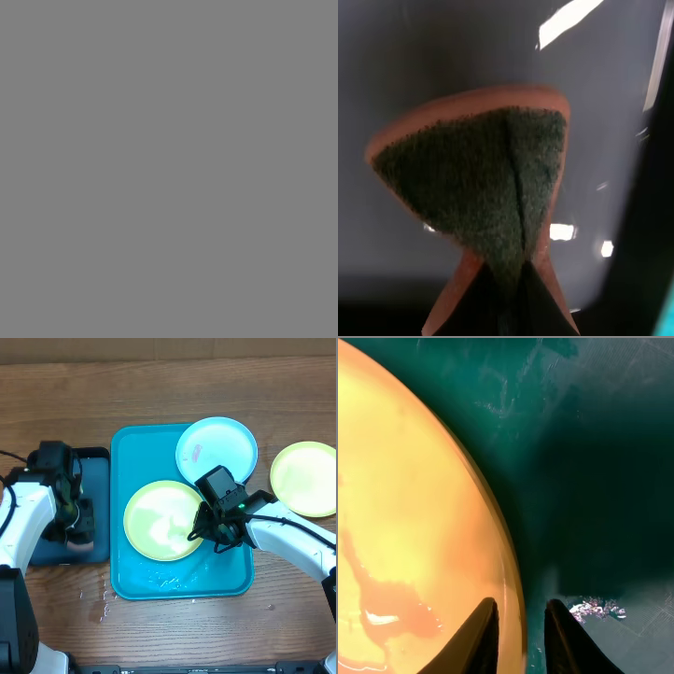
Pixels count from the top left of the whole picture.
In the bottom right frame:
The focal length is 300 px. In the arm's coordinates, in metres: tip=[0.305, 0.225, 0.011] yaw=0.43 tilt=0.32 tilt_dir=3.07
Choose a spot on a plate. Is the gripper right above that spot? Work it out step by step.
Plate: at (346, 515)
Going straight down, the gripper lands at: (530, 593)
Error right in the picture: about -0.073 m
Error up in the picture: about 0.024 m
Picture right, in the arm's axes = (cos(yaw), sin(yaw)) = (cos(0.43), sin(0.43)) = (0.909, 0.417)
Picture up, in the arm's axes = (-sin(yaw), cos(yaw)) = (-0.417, 0.909)
Move = error right * picture right + error up * picture up = -0.073 * (0.909, 0.417) + 0.024 * (-0.417, 0.909) = (-0.076, -0.009) m
New position = tip + move = (0.305, 0.225) + (-0.076, -0.009) = (0.229, 0.216) m
Length of the move = sqrt((-0.076)^2 + (-0.009)^2) = 0.077 m
Lined up (within 0.02 m)? 0.077 >= 0.02, so no
